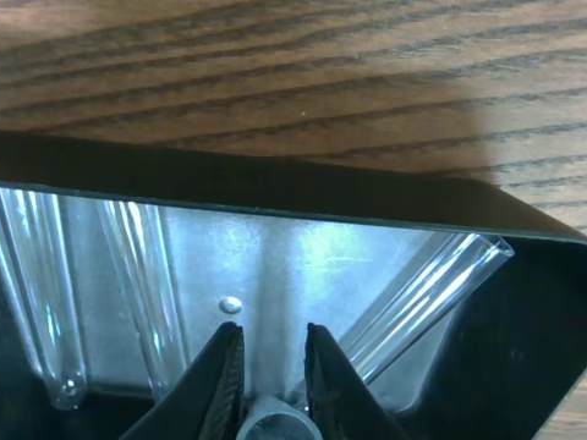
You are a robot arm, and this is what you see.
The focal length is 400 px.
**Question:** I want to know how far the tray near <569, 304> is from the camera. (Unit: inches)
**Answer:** 4.1 inches.

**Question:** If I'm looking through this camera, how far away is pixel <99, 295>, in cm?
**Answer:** 14.2 centimetres.

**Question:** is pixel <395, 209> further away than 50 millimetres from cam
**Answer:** Yep.

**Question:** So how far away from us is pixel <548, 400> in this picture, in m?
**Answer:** 0.108 metres.

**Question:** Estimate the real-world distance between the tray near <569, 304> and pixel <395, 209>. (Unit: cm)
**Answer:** 5.8 centimetres.

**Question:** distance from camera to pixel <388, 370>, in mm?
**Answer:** 157 millimetres.

